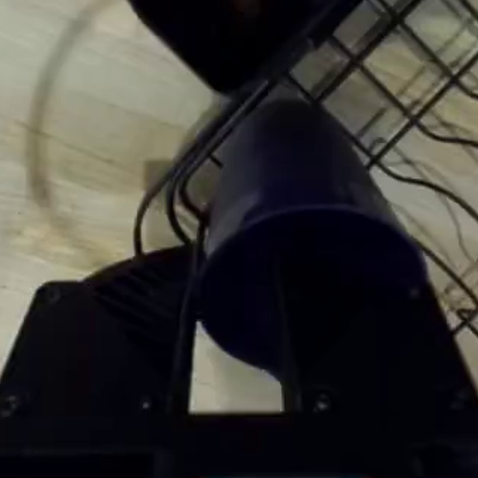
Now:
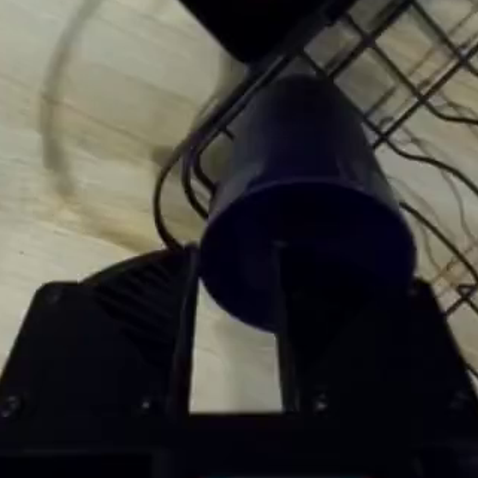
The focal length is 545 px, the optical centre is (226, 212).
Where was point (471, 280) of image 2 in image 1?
[470, 304]
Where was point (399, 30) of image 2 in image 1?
[387, 50]
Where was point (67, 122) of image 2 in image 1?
[50, 153]
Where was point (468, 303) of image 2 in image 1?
[469, 327]
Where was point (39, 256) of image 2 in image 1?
[22, 290]
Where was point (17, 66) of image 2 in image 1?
out of view
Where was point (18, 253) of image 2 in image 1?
[2, 288]
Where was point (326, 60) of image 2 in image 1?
[313, 83]
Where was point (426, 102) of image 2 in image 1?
[418, 122]
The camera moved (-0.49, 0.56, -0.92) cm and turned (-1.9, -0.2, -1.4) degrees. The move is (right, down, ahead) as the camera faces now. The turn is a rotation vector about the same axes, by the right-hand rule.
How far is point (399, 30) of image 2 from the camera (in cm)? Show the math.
Same point in image 1: (387, 50)
Lens distortion: small
Without the rotation = (387, 50) rotated by (1.9, 0.2, 1.4) degrees = (395, 34)
Disparity in x = 395 − 399 = -4 px, too small to triangulate
Depth by eye ≈ 28.8 cm
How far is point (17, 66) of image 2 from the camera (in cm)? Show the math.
Same point in image 1: out of view, so can't triangulate
Depth by eye ≈ 27.6 cm
